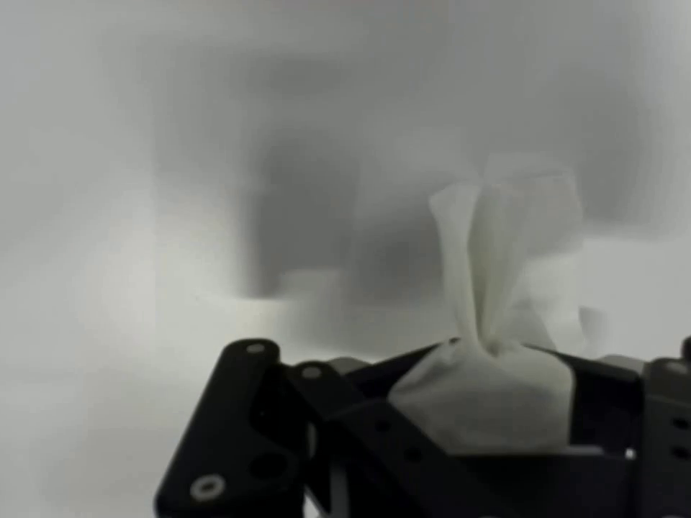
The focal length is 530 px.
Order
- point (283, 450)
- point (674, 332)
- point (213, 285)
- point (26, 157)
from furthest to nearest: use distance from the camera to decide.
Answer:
point (674, 332) > point (213, 285) > point (26, 157) > point (283, 450)

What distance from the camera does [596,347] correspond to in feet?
0.456

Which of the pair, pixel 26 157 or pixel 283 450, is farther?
pixel 26 157

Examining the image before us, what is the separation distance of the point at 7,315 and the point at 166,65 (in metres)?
0.090

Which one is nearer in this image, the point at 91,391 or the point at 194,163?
the point at 194,163

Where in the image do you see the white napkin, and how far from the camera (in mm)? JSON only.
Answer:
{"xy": [489, 399], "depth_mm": 111}

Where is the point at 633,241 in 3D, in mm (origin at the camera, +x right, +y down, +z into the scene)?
(94, -6, 170)

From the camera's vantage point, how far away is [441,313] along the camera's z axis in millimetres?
173

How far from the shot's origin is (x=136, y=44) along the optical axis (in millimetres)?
126

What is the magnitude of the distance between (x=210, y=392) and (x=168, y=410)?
8.5 cm

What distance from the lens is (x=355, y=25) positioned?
0.425ft

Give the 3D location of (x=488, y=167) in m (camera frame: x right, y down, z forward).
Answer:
(0.042, -0.026, 0.152)

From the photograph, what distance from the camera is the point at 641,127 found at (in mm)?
151

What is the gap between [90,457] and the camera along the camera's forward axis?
0.192m

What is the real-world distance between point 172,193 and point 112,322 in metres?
0.049

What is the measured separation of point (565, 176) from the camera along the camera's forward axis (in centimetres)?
15.6

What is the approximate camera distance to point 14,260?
5.94 inches

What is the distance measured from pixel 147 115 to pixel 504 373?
10.7 centimetres
